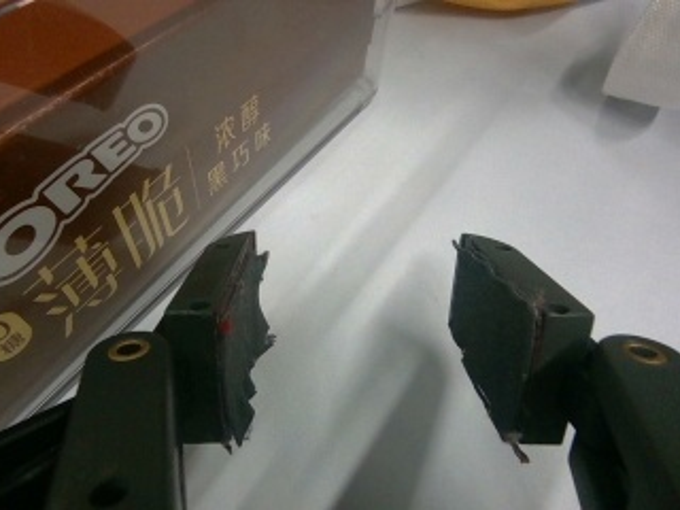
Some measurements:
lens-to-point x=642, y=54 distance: 15 cm.
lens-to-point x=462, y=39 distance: 19 cm.
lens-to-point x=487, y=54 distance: 19 cm.
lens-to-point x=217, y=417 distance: 7 cm.
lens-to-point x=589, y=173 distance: 16 cm.
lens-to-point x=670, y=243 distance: 14 cm.
